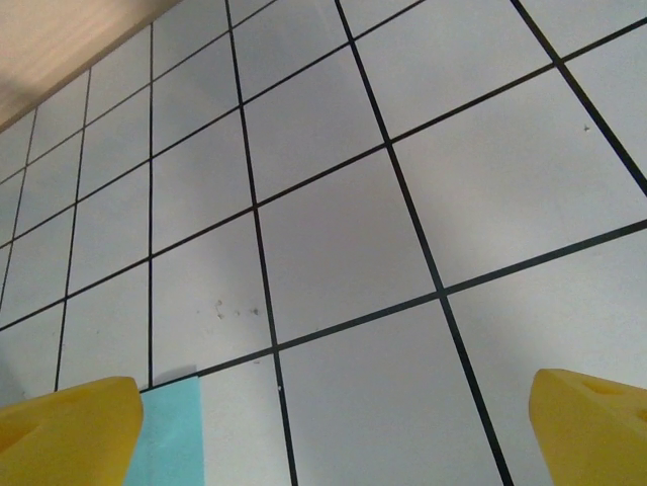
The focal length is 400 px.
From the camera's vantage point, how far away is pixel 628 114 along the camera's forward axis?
0.190m

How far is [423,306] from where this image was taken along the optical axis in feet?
0.666

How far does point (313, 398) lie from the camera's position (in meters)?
0.212

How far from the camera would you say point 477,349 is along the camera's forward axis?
18.5cm

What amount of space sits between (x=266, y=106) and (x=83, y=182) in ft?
0.710

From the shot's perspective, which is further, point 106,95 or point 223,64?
point 106,95

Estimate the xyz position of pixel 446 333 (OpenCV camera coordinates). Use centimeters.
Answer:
(6.0, 4.2, 19.4)

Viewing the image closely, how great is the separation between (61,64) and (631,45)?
0.577 meters

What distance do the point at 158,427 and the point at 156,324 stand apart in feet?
0.225

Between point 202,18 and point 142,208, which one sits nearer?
point 142,208

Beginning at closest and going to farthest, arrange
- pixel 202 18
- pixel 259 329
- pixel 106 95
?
pixel 259 329 → pixel 202 18 → pixel 106 95

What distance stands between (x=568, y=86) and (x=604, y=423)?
198 mm

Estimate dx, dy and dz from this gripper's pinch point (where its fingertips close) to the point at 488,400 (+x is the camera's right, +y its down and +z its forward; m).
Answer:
(0.071, 0.033, 0.083)

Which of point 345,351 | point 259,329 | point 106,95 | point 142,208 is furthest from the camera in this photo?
point 106,95

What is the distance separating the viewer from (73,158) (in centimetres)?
41.9

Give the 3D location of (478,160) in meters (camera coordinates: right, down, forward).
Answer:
(0.085, -0.047, 0.217)

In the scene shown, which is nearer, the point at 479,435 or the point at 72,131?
the point at 479,435

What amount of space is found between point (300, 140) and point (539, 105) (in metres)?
0.148

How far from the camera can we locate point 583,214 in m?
0.184

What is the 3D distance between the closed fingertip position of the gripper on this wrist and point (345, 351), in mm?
123

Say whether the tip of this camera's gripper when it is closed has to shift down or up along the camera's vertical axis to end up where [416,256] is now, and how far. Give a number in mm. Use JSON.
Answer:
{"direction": "up", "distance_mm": 29}

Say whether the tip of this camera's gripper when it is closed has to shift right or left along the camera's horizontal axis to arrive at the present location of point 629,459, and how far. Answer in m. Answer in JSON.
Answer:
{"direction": "right", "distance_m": 0.047}

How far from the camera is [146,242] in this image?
318 millimetres

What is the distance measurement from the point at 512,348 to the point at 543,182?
0.083m

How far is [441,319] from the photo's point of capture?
7.75 inches

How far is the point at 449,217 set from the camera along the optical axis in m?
0.213

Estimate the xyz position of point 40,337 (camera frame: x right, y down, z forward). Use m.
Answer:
(-0.242, 0.077, 0.338)
